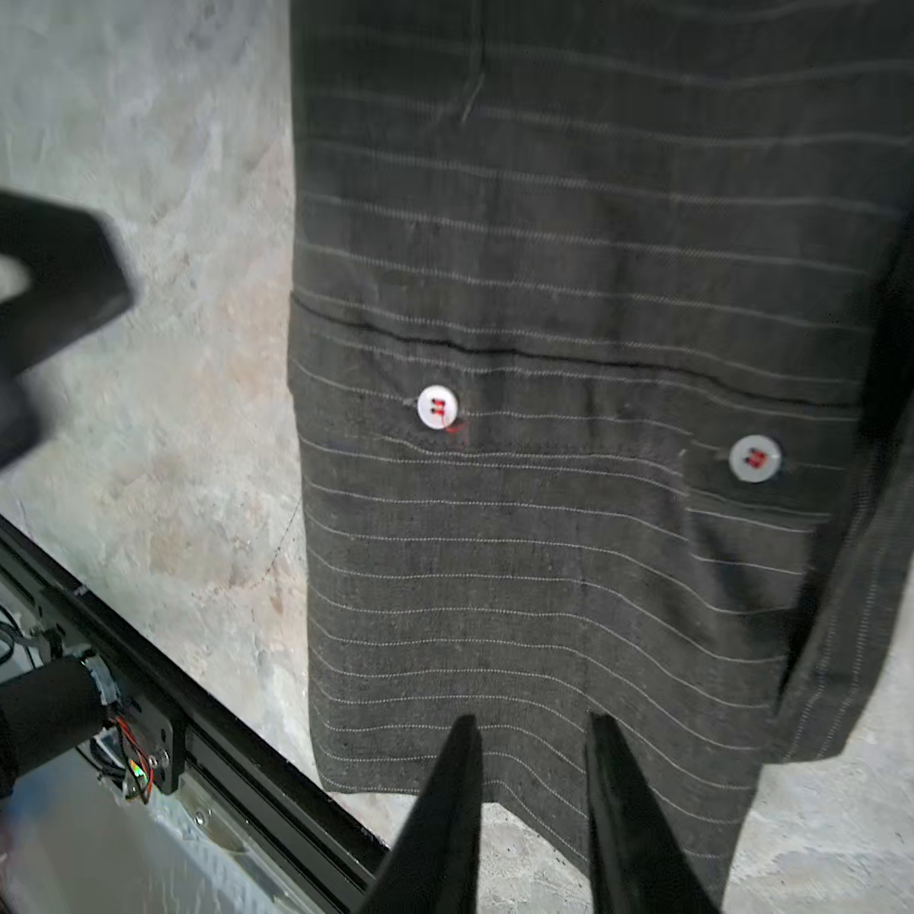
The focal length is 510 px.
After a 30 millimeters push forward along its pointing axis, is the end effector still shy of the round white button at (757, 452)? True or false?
true

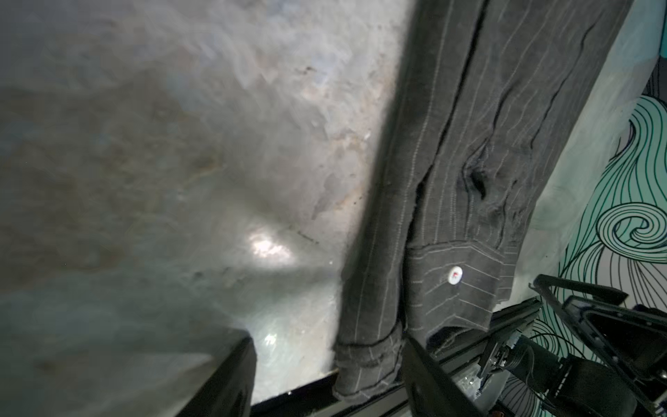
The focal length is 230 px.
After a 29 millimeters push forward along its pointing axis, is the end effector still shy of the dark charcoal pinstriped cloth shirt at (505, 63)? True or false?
true

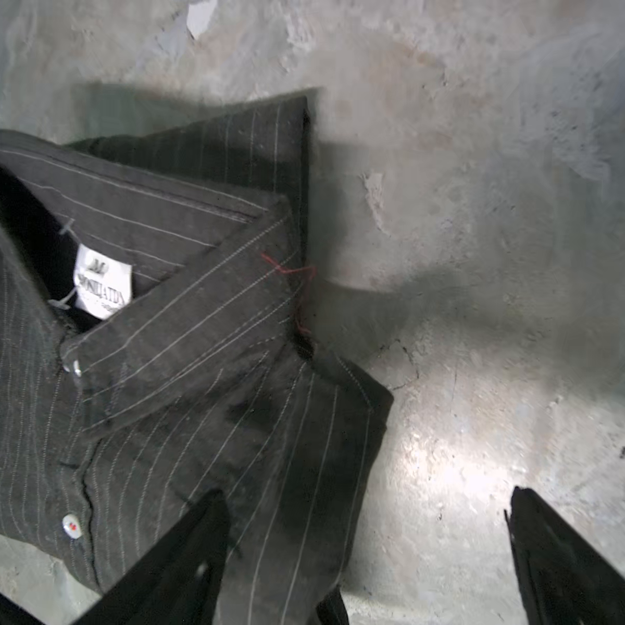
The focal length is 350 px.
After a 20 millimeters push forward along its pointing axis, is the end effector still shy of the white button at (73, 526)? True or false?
true

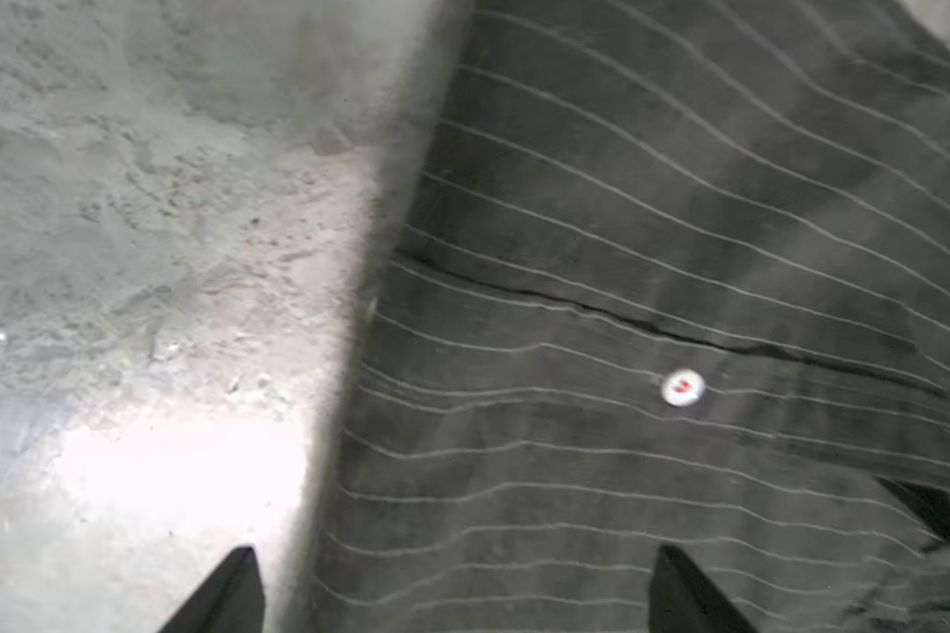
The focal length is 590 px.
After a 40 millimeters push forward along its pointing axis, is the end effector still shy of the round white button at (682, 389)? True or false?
true

